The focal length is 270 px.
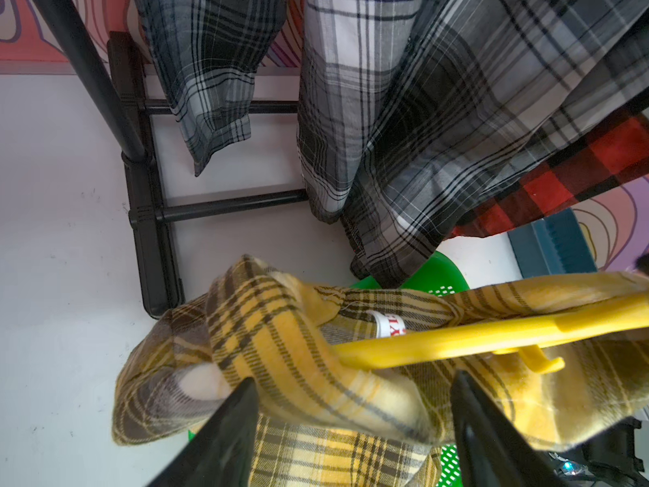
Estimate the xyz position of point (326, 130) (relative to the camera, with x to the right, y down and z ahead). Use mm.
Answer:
(3, -97, 250)

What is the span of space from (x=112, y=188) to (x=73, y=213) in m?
0.049

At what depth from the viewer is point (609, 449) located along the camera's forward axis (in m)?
0.342

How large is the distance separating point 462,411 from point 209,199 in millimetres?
411

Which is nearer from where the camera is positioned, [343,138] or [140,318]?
[343,138]

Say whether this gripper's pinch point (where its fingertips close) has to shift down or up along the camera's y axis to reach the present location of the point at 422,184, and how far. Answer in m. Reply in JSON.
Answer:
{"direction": "up", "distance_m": 0.101}

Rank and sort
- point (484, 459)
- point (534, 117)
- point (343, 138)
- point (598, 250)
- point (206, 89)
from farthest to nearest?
1. point (598, 250)
2. point (206, 89)
3. point (343, 138)
4. point (534, 117)
5. point (484, 459)

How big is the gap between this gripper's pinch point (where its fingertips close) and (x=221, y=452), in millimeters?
43

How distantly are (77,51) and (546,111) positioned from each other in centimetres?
35.4

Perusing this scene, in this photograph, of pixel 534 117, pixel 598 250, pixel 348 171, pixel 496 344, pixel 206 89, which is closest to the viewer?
pixel 496 344

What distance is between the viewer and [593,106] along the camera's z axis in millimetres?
175

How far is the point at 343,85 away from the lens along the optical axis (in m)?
0.197

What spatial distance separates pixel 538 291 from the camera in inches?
5.12

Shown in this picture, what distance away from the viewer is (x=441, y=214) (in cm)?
25.9

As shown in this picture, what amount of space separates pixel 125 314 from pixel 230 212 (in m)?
0.169

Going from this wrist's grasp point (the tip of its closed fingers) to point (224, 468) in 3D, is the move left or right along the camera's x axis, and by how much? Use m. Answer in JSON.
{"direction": "left", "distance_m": 0.030}

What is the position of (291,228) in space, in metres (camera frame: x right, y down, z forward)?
(-0.050, -0.023, 0.438)

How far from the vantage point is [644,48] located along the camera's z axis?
0.147m

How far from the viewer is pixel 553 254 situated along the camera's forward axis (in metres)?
0.597

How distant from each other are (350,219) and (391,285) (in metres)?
0.111

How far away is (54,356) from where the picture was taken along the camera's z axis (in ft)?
1.040

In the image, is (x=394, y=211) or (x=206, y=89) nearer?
(x=394, y=211)

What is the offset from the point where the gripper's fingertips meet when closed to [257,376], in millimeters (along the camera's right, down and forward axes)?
(-30, -7, 1)

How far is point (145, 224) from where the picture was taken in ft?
1.153

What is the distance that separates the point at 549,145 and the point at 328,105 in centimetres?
18.0

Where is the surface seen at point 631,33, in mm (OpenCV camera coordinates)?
(184, -118, 148)

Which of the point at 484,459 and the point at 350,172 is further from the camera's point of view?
the point at 350,172
